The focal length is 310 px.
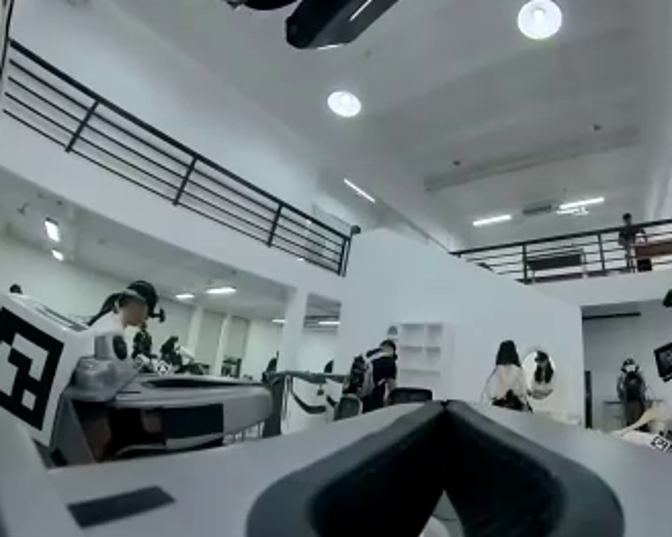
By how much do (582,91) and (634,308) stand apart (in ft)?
13.462

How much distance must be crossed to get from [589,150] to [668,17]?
347.9 cm

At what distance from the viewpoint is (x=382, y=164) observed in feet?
23.166

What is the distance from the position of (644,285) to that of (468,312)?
2894 millimetres

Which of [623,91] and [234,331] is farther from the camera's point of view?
[234,331]

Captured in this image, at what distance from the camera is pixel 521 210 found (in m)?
7.209

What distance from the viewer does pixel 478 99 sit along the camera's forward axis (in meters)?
4.724

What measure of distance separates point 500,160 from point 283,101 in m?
4.732

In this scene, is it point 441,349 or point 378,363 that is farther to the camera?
point 441,349

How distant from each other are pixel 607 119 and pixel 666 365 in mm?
6117

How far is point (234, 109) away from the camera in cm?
532.9

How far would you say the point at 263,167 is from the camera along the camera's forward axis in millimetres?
5559

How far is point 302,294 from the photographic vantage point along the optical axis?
17.385 ft

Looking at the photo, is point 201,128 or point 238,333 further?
point 238,333

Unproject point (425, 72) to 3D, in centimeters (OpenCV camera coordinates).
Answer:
(131.2, -335.1, 456.2)

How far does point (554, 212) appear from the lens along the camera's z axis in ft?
21.688

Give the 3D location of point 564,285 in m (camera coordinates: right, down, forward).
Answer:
(3.557, 0.328, 3.988)

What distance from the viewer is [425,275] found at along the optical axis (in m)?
4.442

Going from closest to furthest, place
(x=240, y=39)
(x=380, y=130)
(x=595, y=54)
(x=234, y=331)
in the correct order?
(x=595, y=54), (x=240, y=39), (x=380, y=130), (x=234, y=331)

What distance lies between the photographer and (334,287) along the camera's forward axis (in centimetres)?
557.4

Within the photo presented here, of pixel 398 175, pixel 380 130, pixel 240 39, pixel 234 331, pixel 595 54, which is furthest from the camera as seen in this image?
pixel 234 331

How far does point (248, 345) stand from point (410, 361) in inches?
278.38

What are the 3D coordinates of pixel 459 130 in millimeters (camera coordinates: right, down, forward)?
(2346, -2827, 5517)
